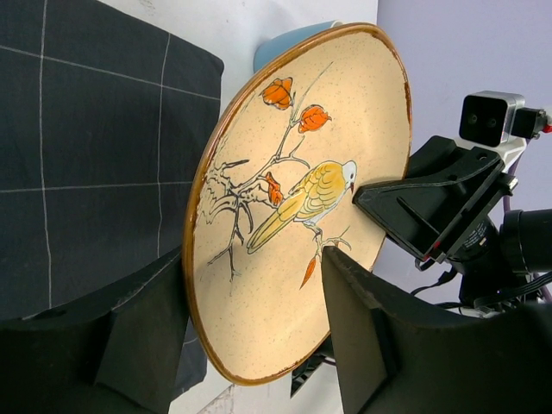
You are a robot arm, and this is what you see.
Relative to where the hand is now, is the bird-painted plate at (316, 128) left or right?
right
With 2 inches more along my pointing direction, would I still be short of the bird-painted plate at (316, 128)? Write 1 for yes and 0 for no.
1
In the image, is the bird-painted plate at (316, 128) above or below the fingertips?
above
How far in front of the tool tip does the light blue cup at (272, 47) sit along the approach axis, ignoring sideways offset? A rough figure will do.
32 centimetres
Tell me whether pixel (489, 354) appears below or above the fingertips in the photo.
below
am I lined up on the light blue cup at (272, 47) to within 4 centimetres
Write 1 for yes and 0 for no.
0
